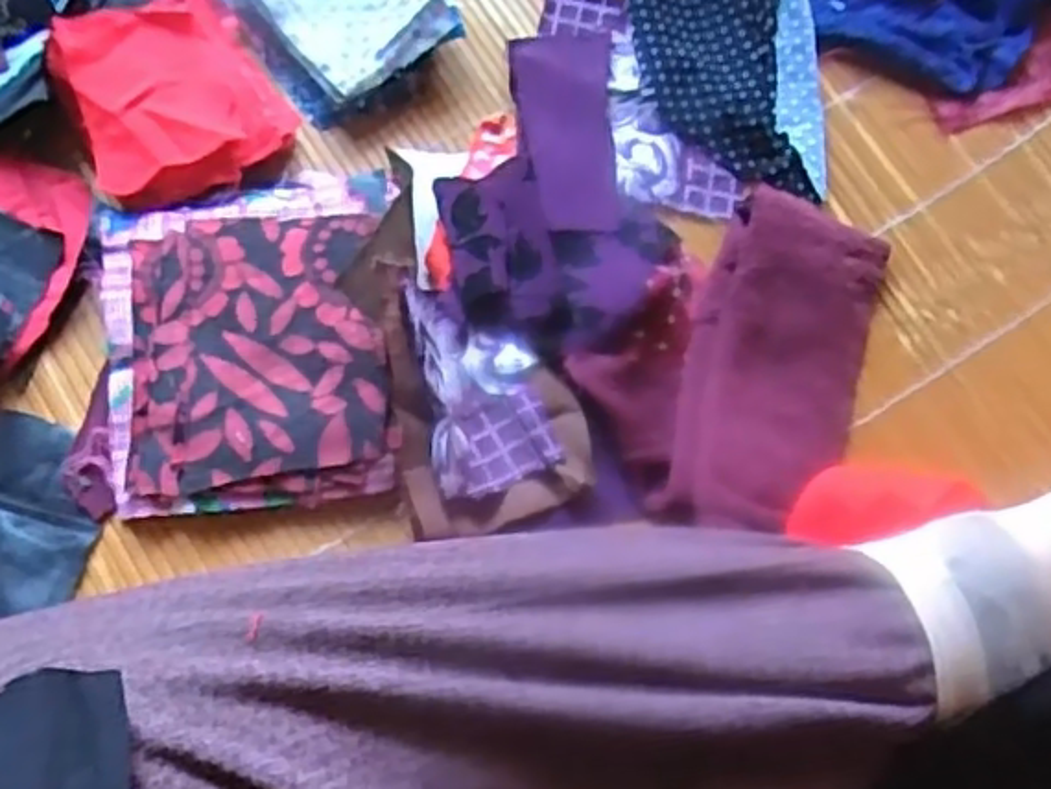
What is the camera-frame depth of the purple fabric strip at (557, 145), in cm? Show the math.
Edges: (557, 34), (571, 230)
Actual size parallel to the image plane ≈ 8.4 cm
Size in the image = √((571 - 557)² + (230 - 34)²) = 196 px
Focal length ≈ 1030 px
Depth = focal length × actual size / size in the image = 1030 × 8.4 / 196 = 44.1 cm
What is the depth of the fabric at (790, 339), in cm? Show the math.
Edges: (808, 202), (731, 527)
Actual size parallel to the image plane ≈ 13.4 cm
Size in the image = √((808 - 731)² + (527 - 202)²) = 334 px
Depth = focal length × actual size / size in the image = 1030 × 13.4 / 334 = 41.3 cm
